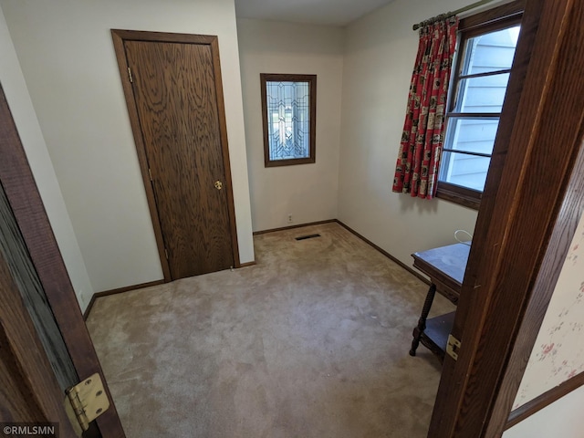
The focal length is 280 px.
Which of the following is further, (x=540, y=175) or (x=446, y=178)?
(x=446, y=178)

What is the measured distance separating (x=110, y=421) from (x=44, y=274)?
37cm

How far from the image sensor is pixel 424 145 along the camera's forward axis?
7.75 feet

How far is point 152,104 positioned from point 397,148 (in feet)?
7.51

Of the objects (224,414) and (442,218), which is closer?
(224,414)

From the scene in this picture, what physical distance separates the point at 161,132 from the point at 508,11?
260 cm

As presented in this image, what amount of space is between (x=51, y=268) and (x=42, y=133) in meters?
2.32

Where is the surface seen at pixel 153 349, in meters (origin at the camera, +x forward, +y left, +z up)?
(1.98, 0.99, -0.93)

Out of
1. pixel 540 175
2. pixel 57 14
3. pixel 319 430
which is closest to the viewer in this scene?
pixel 540 175

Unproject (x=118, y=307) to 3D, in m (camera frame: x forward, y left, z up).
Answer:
(2.44, 1.54, -0.78)

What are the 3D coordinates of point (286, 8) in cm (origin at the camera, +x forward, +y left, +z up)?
(271, 6, 206)

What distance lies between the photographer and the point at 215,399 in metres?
1.61

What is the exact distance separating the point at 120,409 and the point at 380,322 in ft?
5.90

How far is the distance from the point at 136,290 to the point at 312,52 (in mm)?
3280

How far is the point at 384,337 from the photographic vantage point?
6.66 ft

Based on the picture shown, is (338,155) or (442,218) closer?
(442,218)

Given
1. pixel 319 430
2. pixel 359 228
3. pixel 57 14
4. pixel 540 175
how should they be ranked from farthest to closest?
pixel 359 228
pixel 57 14
pixel 319 430
pixel 540 175

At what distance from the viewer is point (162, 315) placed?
7.62 feet

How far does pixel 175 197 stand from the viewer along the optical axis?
2543 millimetres

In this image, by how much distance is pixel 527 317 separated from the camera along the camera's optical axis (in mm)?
558

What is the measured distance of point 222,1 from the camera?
7.15 ft

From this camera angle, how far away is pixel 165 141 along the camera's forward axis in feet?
7.80

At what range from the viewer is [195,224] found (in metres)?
2.68
